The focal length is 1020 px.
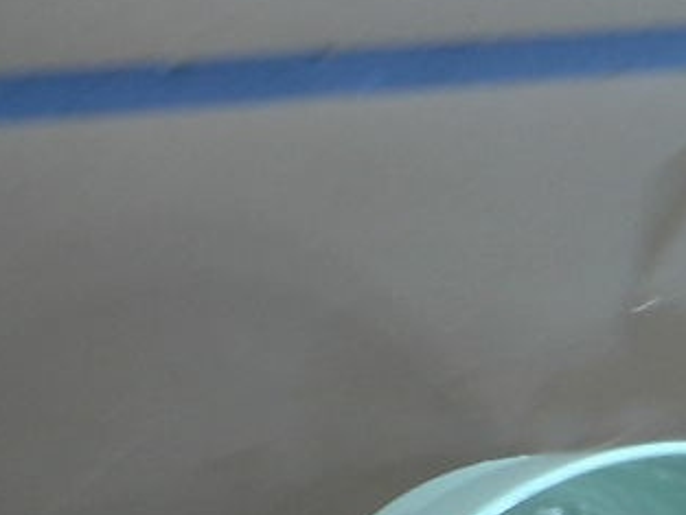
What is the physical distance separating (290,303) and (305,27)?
59 millimetres

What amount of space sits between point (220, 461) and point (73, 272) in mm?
50

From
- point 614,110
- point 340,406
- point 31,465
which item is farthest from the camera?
point 614,110

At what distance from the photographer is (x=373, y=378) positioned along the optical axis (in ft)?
0.735

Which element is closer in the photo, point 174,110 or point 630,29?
point 174,110

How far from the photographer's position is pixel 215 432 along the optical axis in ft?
0.696

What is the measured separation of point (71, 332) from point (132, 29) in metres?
0.064

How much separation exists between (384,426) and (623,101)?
0.306ft

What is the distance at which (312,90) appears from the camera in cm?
22.2

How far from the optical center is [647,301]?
24.6 centimetres

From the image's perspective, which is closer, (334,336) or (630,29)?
(334,336)

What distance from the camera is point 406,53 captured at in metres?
0.230

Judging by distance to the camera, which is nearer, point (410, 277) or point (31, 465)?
point (31, 465)

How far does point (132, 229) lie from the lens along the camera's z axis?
209mm

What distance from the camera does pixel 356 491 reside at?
222 millimetres

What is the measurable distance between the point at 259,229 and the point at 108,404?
1.92 inches

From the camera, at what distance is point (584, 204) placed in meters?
0.241

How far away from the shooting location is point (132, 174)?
8.22 inches

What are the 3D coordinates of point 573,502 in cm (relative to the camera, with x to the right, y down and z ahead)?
(4.4, 4.8, 20.5)

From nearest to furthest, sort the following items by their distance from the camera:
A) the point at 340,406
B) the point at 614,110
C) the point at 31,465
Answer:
1. the point at 31,465
2. the point at 340,406
3. the point at 614,110

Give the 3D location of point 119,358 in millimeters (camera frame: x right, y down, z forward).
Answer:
(-46, 21, 206)

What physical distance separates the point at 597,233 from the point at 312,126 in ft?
0.232

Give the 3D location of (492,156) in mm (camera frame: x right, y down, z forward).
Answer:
(33, -22, 235)
